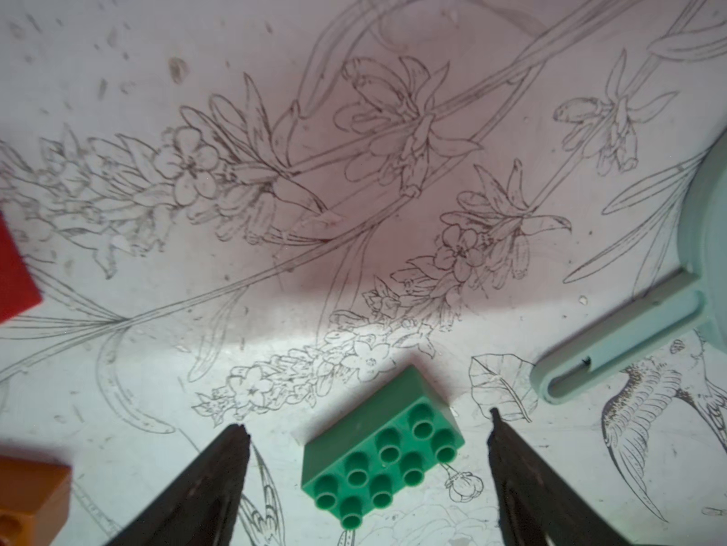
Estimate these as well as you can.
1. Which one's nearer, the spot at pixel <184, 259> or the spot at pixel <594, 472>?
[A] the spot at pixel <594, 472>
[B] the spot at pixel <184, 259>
B
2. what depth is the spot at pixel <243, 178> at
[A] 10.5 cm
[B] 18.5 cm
A
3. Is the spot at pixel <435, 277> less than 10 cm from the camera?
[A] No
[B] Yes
A
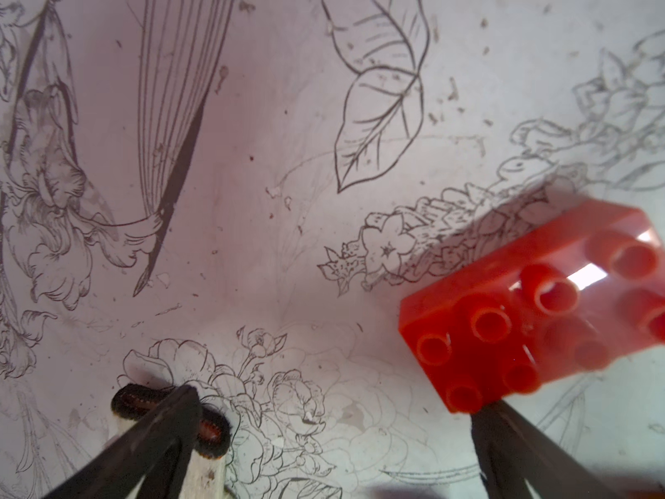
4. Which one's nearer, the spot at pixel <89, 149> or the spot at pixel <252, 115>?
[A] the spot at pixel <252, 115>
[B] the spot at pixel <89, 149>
A
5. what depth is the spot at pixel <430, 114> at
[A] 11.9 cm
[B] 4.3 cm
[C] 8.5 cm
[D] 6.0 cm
C
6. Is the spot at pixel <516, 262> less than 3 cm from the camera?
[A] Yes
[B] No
B
